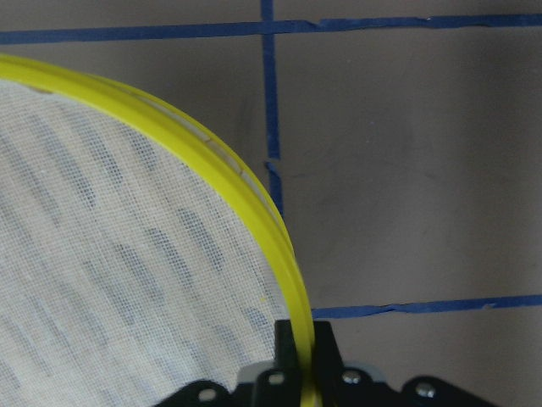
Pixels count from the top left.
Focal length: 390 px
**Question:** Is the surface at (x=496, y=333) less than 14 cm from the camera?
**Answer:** no

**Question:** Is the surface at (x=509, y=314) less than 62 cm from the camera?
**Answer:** yes

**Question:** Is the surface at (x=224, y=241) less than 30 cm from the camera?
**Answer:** yes

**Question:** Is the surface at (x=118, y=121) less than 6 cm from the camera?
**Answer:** no

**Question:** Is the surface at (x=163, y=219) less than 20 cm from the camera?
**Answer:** yes

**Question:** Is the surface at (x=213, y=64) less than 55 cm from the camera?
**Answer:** yes

